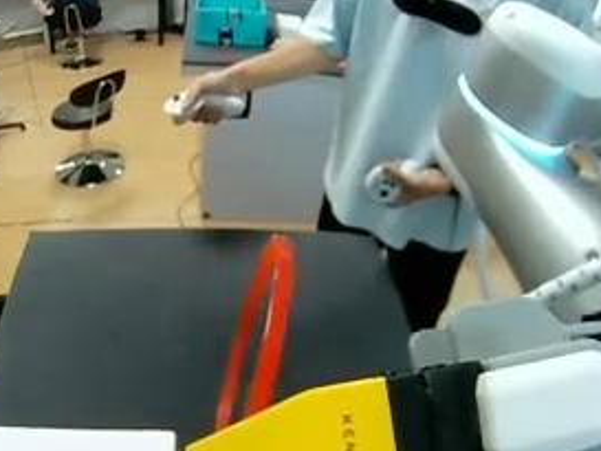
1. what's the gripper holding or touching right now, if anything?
maybe a red looped strip, contact unclear
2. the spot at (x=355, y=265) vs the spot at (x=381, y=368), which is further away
spot at (x=355, y=265)
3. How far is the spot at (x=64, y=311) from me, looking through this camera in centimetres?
67.6
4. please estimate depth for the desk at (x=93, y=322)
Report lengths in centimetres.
67.0
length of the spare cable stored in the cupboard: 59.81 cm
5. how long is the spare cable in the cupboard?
59.81 cm
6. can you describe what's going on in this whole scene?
a person in a light blue top stands behind a dark table, with a white handheld controller in each hand. a red looped strip is over the table, and parts of a silver and white robot arm and a yellow piece show up close to the camera. behind them there's a light wood-coloured floor with a black stool and a teal case on another surface.
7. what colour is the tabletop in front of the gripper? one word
black
